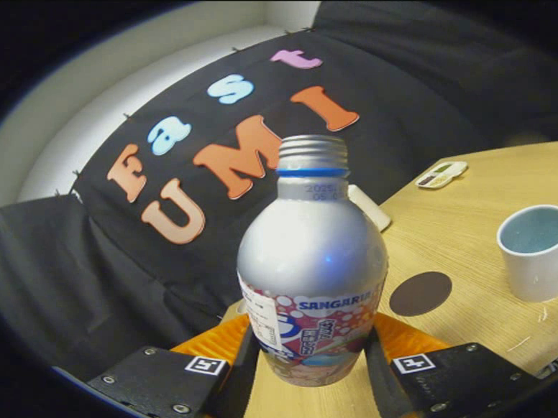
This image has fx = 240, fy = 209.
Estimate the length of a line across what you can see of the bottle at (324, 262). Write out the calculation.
Actual size ~ 5.6 cm
Edge pixels: (241, 241), (384, 278)
Size in the image = sqrt((384 - 241)**2 + (278 - 241)**2) = 148 px
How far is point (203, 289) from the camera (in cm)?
92.9
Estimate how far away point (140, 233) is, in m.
0.841
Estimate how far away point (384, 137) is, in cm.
72.3
